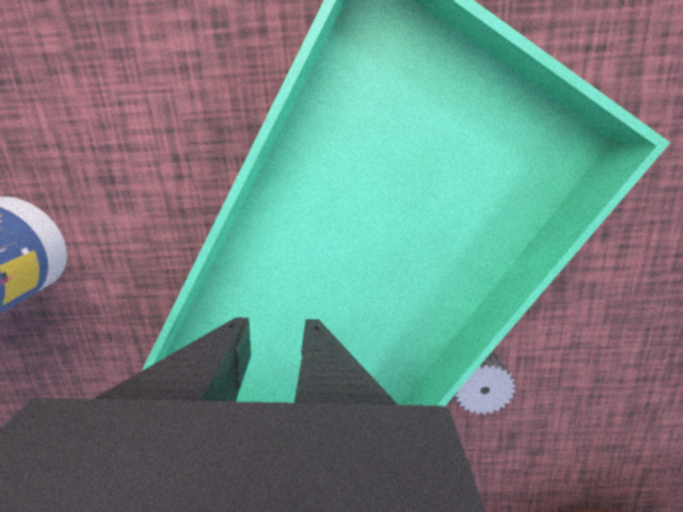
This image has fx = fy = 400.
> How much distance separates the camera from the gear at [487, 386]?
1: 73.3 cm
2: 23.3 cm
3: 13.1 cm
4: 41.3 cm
2
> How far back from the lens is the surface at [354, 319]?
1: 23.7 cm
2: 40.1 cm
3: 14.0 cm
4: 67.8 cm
1
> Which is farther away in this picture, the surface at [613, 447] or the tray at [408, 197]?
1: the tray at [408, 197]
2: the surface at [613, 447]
2
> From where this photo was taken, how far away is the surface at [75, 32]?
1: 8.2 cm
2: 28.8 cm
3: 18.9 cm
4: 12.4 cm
3
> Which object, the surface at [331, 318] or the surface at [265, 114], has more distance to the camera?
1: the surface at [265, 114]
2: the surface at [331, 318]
2
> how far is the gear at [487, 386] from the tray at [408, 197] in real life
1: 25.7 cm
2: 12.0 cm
2
